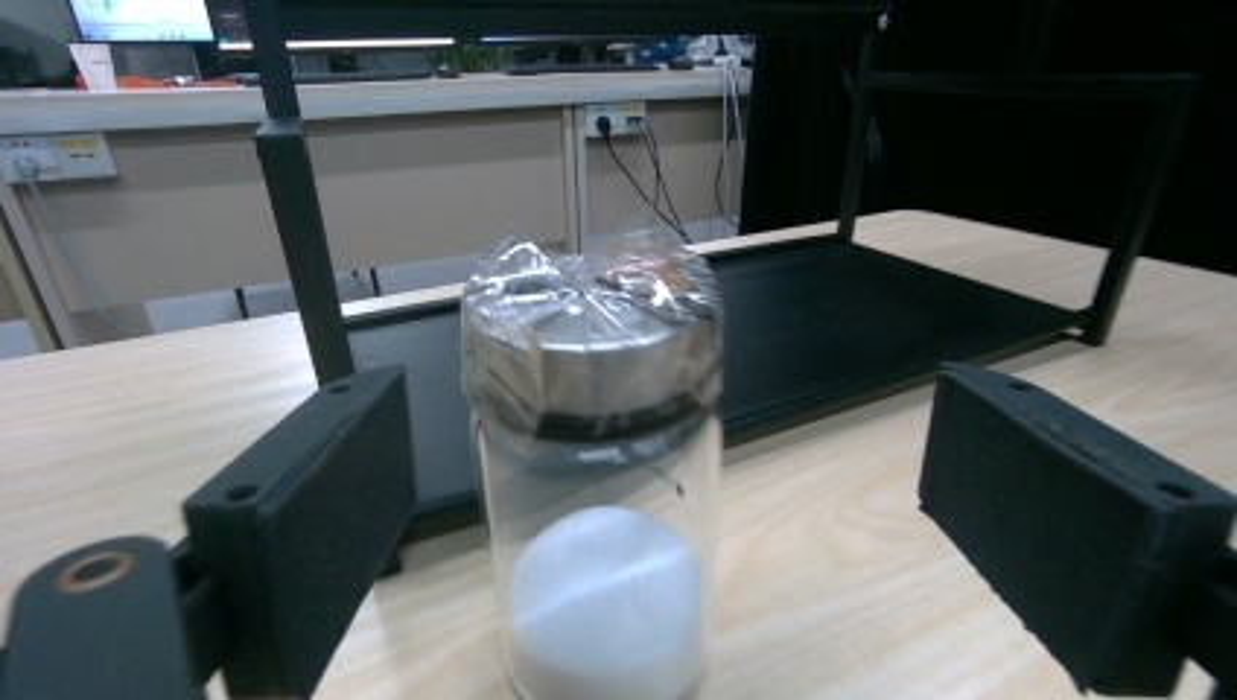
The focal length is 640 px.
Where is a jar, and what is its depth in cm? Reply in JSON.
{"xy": [593, 328], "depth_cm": 11.7}
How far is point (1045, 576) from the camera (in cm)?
7.5
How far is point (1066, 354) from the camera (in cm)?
34.7
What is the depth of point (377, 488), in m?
0.085
